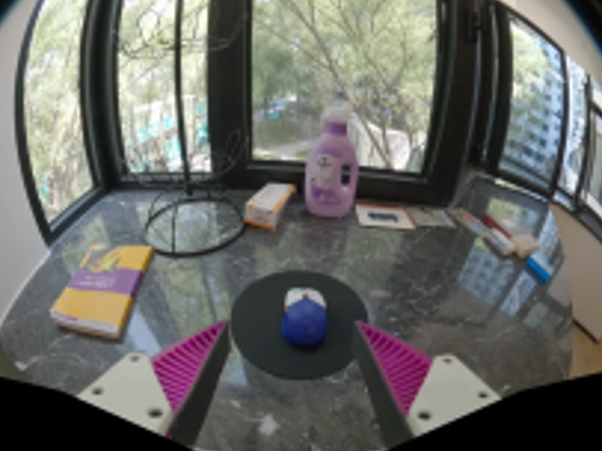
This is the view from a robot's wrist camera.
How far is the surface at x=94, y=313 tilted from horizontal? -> 1°
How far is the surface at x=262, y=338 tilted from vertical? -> 90°
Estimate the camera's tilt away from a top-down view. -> 58°
